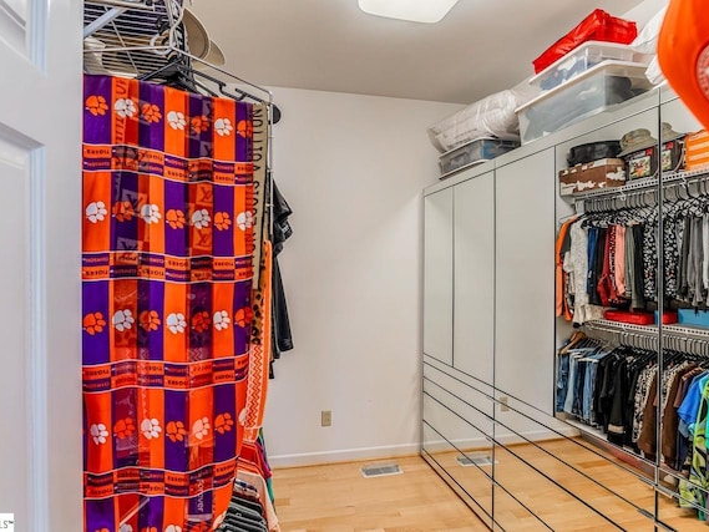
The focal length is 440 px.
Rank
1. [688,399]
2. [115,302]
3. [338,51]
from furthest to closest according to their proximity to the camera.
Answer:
[338,51]
[688,399]
[115,302]

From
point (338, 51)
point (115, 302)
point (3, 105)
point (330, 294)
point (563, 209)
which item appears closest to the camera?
point (3, 105)

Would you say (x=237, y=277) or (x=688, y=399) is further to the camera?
(x=688, y=399)

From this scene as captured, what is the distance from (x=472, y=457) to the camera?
265 cm

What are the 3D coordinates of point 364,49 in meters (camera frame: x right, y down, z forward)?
(0.06, -1.22, 2.49)

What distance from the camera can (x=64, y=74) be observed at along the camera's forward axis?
0.69 m

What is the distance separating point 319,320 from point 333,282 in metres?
0.30

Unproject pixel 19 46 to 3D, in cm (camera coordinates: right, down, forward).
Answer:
(-44, -28, 58)

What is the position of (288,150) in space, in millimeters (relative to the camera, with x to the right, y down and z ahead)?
(-466, -818, 3130)

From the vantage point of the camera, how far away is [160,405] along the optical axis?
967 millimetres

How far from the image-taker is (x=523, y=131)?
2.27 metres

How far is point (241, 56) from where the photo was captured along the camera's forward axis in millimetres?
2606

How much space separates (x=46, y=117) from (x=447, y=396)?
290cm

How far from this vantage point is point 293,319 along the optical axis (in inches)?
124

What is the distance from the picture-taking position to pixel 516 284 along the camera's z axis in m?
2.22

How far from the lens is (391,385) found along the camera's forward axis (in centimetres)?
331

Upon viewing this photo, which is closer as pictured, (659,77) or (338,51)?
(659,77)

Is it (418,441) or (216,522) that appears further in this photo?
(418,441)

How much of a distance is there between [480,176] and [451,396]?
1.50 meters

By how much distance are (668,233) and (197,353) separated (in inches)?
57.5

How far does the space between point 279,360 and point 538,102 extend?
7.44ft

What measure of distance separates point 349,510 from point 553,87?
2465mm

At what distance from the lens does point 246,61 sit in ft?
8.78
